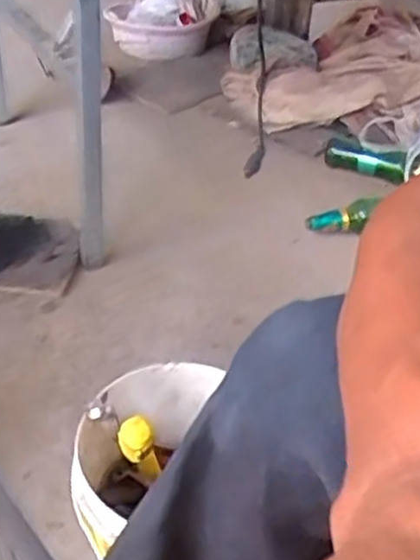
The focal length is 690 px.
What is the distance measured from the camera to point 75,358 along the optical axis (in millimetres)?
1023

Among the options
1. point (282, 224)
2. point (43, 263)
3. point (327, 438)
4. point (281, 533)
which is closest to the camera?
point (327, 438)

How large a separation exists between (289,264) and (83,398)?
1.438 ft

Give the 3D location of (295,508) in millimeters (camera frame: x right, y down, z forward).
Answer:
(45, 119, 371)

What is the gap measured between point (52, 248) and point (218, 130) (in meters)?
0.573

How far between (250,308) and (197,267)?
152mm

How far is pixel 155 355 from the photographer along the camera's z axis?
1038 mm

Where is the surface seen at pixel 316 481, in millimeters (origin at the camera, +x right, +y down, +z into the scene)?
(52, 99, 347)

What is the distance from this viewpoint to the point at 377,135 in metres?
1.402

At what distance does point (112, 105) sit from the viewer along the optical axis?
1.583 meters

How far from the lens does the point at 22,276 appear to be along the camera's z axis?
1.146 metres

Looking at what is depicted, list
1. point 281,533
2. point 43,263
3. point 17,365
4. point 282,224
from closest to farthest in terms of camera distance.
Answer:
point 281,533 < point 17,365 < point 43,263 < point 282,224

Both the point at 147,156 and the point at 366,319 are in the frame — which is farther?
the point at 147,156

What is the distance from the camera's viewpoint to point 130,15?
6.055 ft

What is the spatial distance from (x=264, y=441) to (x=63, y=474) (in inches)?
21.44

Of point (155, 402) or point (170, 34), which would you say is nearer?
point (155, 402)

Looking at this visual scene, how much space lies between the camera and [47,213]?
1316 mm

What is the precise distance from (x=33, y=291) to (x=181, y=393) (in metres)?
0.441

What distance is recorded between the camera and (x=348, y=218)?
1.249 meters

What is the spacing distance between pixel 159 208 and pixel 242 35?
59.5cm

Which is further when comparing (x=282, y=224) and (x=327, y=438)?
(x=282, y=224)

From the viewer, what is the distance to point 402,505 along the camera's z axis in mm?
142

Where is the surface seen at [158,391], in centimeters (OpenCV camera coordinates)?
(-5.6, 12.2, 76.7)
